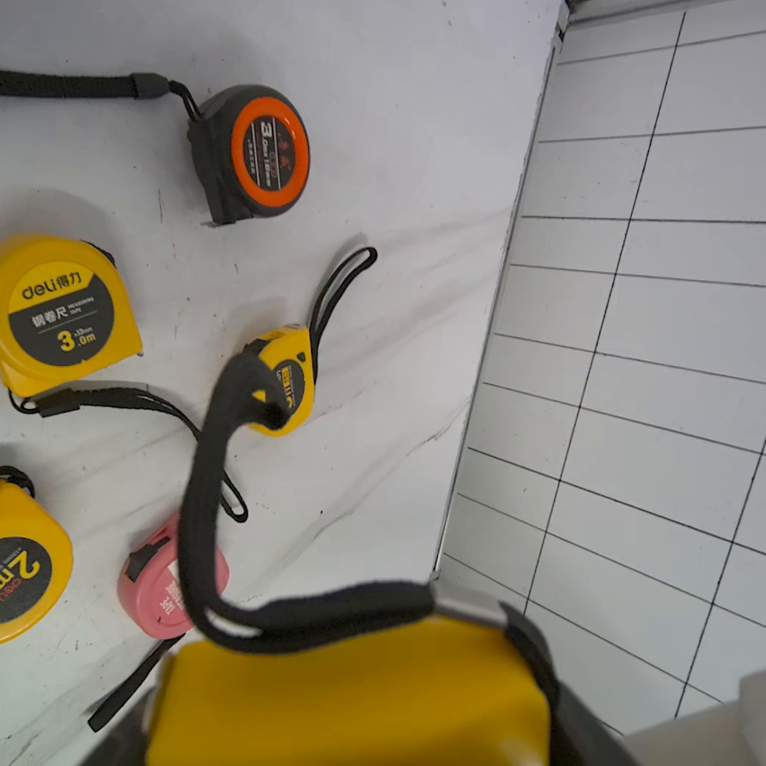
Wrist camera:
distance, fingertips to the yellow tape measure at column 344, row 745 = 2.7 cm
